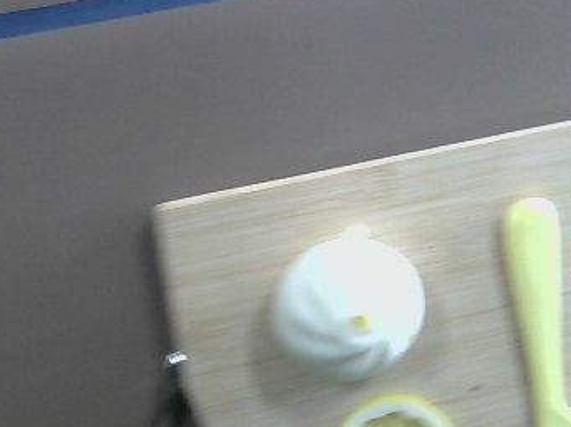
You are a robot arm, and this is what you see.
Distance of the spot at pixel (521, 293) from the lens? Reply in plain English.
=> Estimated at 33.9 cm.
what is distance of the spot at pixel (106, 290) to the camera
Reply in plain English.
=> Estimated at 33.1 cm.
What's the range from the camera to the spot at pixel (305, 231)? Reply in plain English.
=> Depth: 32.8 cm.
Tell me how far into the scene the spot at pixel (516, 190) sits, measured from the camera. Reply in plain English.
=> It's 34.2 cm away.
Can you tell how far the spot at pixel (501, 236) is from the camera? Reply in plain English.
=> 34.1 cm, roughly.
Estimate depth: the spot at pixel (203, 173). Reply in plain English.
=> Estimated at 33.6 cm.
Kindly provide the distance between the spot at pixel (521, 293) and the spot at pixel (305, 231). Reply in plain English.
=> ~9.8 cm
